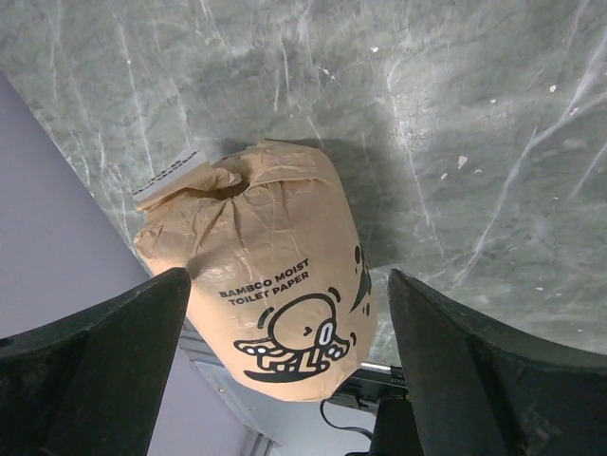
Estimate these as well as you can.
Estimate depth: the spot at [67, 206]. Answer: 33.6 cm
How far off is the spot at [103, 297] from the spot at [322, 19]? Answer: 34.0 cm
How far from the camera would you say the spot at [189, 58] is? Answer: 21.0 cm
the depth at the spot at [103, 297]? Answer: 37.8 cm
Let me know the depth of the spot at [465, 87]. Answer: 17.0 cm
